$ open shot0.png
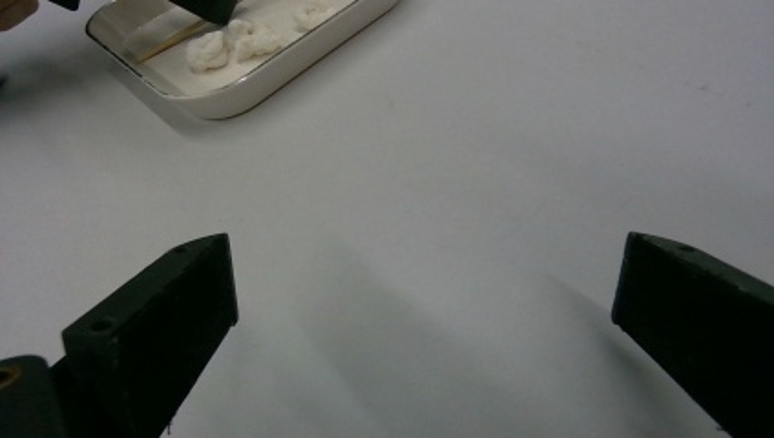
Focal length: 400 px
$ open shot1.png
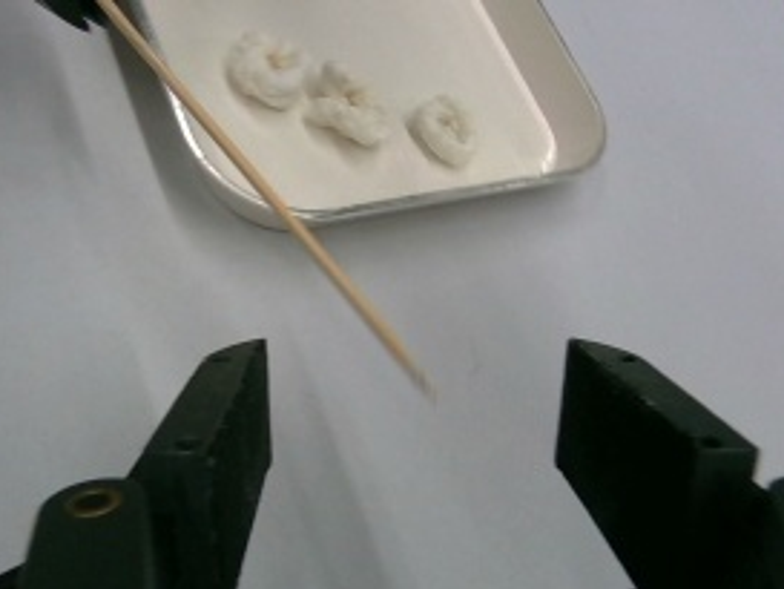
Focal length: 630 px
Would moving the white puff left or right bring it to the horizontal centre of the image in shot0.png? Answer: Right.
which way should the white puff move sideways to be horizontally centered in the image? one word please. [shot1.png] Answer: Right.
